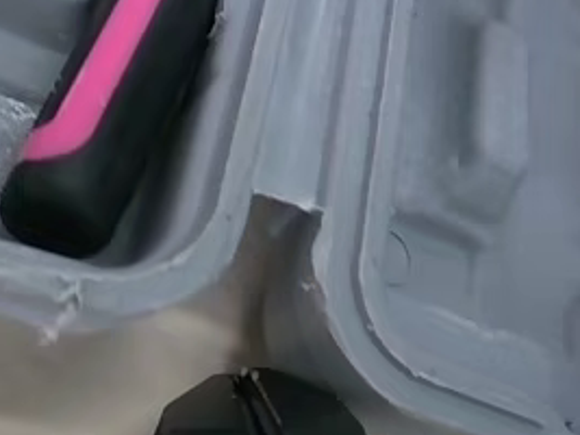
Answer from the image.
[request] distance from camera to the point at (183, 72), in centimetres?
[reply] The point at (183, 72) sits 10.0 cm from the camera.
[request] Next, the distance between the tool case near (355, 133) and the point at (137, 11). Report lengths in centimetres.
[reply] Measured in 3D, the distance from the tool case near (355, 133) to the point at (137, 11) is 2.8 cm.
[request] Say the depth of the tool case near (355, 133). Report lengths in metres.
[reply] The tool case near (355, 133) lies at roughly 0.100 m from the camera.
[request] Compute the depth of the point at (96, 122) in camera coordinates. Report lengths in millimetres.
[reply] Relative to the camera, the point at (96, 122) sits at a depth of 90 mm.
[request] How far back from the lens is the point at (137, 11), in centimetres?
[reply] Seen from the camera, the point at (137, 11) lies at a depth of 9.7 cm.
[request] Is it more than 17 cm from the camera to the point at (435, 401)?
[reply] No
